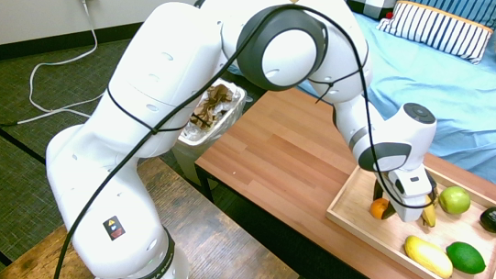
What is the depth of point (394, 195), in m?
0.882
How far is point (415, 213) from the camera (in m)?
0.832
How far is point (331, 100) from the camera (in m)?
0.591
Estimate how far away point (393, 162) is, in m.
0.744
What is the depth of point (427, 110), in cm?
76.5
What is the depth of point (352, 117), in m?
0.797
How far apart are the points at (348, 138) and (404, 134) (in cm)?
11.5
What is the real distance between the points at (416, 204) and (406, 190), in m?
0.046
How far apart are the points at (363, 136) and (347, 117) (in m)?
0.060
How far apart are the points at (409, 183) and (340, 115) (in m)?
0.212
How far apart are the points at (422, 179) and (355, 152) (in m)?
0.170
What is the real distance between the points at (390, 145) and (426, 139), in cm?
8.8
